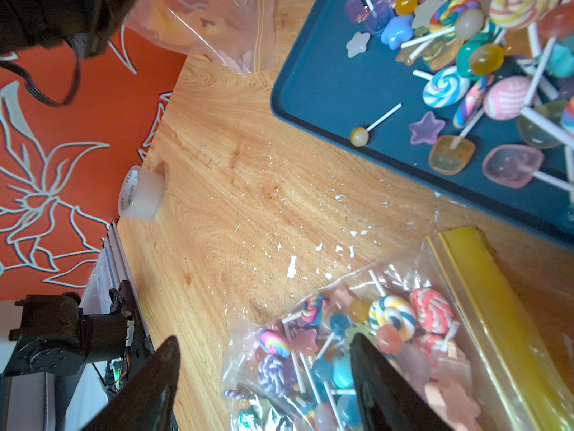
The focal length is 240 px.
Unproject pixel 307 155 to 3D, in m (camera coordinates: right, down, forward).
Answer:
(0.019, -0.057, 0.245)

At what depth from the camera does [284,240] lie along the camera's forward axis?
9.49 inches

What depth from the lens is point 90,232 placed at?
22.56 inches

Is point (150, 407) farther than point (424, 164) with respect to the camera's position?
No

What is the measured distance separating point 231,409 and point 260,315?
83mm

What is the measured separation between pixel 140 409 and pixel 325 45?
304 mm

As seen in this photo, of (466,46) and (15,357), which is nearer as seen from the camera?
(466,46)

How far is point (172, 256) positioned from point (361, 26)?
0.37m

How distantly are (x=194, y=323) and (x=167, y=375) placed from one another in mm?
243

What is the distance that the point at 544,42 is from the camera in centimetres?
13.5

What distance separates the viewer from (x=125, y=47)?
47.2 cm

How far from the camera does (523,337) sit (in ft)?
0.42

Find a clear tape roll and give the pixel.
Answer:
[140,193]

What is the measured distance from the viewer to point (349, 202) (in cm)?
20.9

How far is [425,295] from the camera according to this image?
0.16 meters

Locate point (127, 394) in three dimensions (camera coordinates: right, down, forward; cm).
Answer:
(-4.4, 4.6, 6.4)

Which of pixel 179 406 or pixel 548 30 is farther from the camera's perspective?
pixel 179 406

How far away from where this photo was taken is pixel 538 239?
0.463 feet
